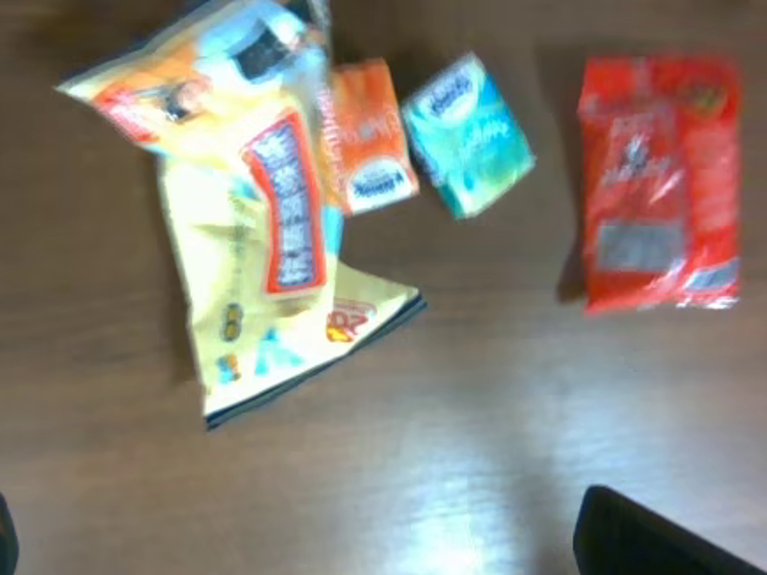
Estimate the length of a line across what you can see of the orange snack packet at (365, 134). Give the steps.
True size ≈ 7.7 cm
Endpoints: (348, 66), (383, 204)
Size in pixels = sqrt((383 - 348)^2 + (204 - 66)^2) = 142 px
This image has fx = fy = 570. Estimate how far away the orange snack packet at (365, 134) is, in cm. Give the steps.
Depth = focal length * true size / size in pixels = 570 * 7.7 / 142 = 30.9 cm
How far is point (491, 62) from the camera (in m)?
0.351
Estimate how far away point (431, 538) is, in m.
0.398
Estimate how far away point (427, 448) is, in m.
0.386
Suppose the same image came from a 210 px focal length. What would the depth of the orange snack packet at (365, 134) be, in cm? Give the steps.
Depth = focal length * true size / size in pixels = 210 * 7.7 / 142 = 11.4 cm
